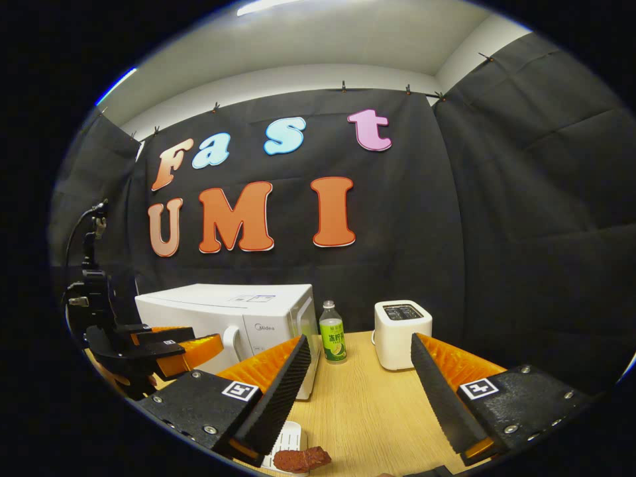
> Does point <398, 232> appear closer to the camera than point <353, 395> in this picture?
no
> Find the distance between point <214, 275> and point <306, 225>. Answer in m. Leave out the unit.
0.465
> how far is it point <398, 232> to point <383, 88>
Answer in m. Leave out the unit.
1.041
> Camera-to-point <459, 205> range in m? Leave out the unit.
0.763
